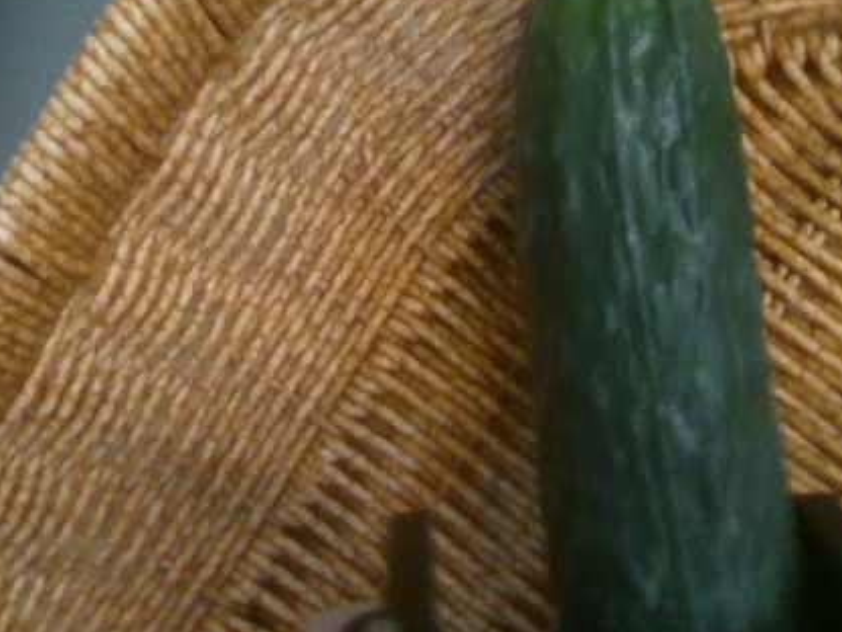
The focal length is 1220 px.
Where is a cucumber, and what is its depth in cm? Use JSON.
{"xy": [660, 383], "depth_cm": 18.8}
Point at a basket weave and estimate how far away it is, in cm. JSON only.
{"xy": [146, 485], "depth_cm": 22.8}
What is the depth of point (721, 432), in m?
0.186
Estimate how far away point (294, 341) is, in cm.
23.1
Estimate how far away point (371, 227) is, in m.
0.230
